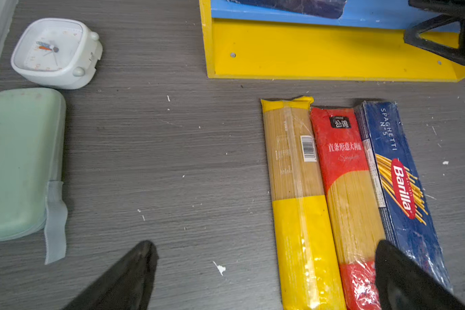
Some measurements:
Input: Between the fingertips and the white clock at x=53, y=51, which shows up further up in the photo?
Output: the white clock at x=53, y=51
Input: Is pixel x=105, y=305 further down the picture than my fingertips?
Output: yes
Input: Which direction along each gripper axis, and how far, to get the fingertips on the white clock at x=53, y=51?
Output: left by 11.4 inches, up by 1.2 inches and forward by 10.7 inches
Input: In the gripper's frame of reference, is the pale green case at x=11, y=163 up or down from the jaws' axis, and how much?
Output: down by 2.7 inches
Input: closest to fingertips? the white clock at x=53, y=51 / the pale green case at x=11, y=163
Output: the pale green case
